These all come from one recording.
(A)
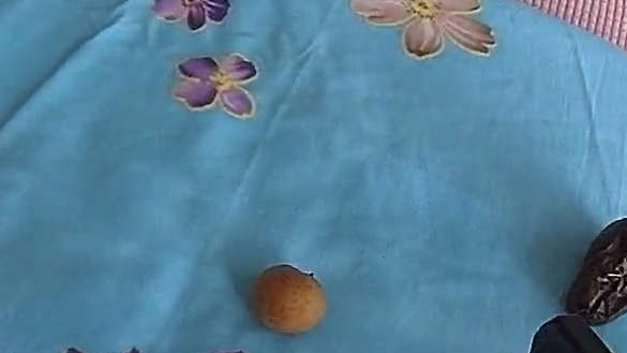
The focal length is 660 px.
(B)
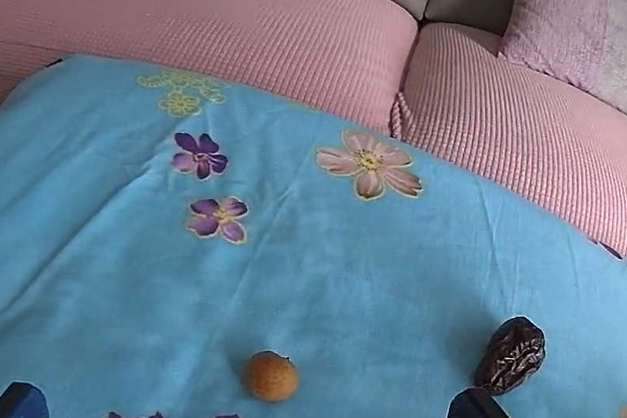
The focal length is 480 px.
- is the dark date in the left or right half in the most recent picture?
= right
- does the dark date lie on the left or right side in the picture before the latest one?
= right
